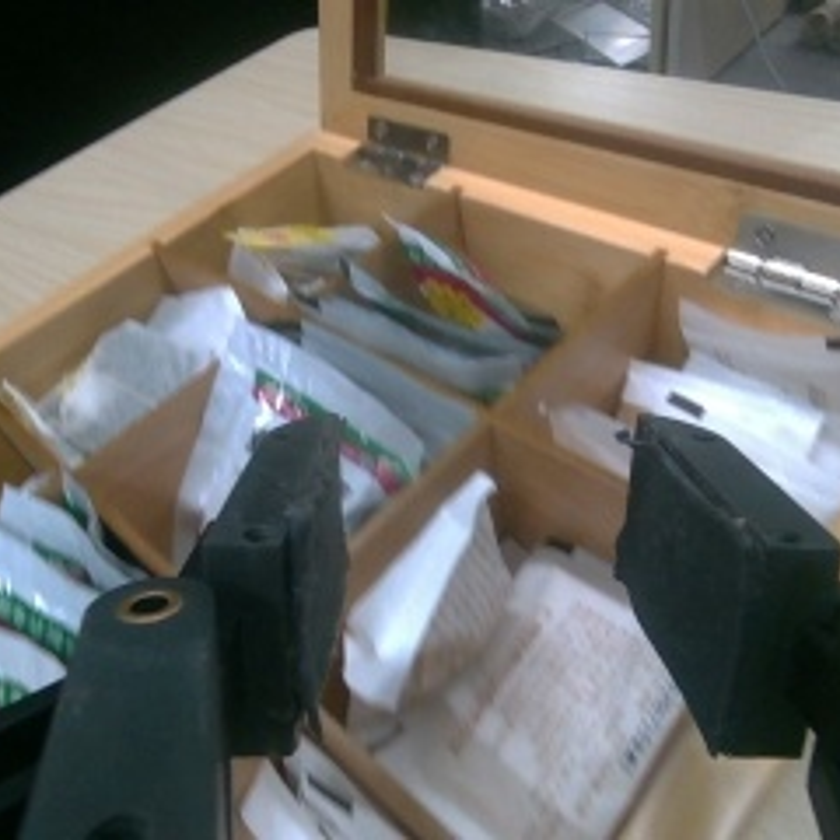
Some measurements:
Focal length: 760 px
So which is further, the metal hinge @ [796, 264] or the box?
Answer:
The box is more distant.
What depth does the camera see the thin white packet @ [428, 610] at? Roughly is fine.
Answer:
That's 5 inches.
